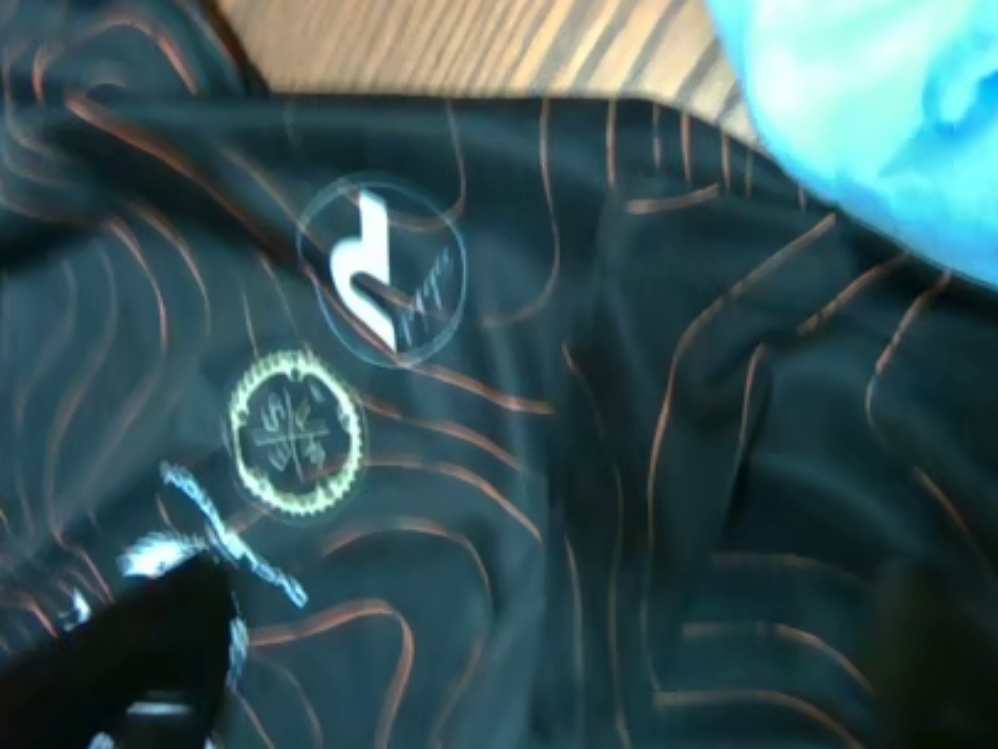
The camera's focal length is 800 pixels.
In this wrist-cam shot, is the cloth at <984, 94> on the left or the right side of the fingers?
Right.
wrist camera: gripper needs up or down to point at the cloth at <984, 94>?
Up.
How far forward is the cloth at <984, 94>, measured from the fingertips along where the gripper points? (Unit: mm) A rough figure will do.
60 mm.
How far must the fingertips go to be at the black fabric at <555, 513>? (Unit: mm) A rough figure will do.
87 mm.
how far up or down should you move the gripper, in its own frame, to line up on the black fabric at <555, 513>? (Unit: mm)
Down: 48 mm.
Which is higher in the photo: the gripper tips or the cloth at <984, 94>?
The cloth at <984, 94>.
